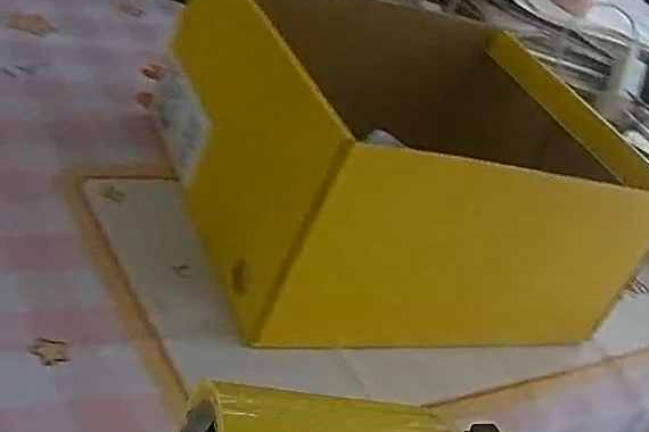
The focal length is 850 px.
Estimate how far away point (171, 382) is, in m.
0.363
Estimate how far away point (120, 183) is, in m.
0.467
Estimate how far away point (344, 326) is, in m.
0.418
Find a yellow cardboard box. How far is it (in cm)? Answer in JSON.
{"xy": [511, 215], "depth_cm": 41.3}
